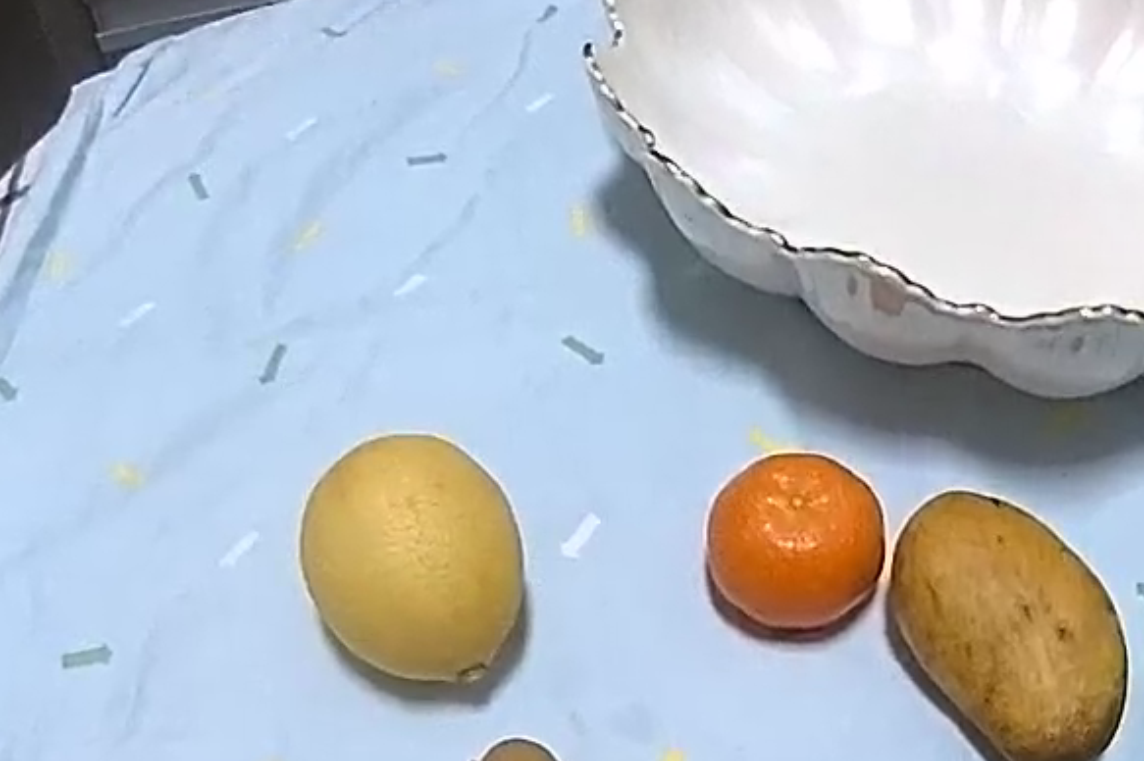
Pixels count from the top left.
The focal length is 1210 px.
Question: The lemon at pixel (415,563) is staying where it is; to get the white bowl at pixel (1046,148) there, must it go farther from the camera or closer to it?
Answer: closer

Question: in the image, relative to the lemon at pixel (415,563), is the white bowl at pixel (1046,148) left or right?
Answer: right

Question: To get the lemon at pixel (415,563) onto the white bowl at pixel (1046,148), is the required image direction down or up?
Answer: up

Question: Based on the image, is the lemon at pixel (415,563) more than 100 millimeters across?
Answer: nope

